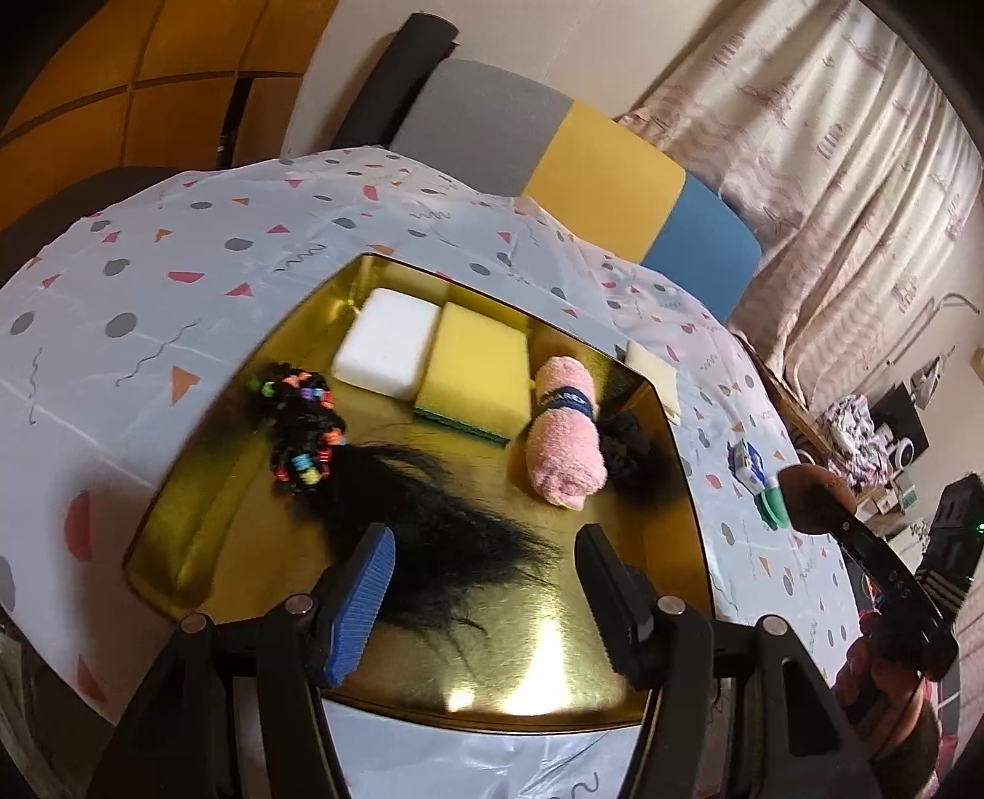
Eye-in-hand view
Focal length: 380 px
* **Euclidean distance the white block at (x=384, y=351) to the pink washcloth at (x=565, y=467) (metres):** 0.135
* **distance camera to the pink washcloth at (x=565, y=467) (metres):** 0.220
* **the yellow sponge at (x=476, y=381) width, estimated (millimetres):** 70
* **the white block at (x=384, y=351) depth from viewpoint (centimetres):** 23.5
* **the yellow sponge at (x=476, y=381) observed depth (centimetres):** 23.6
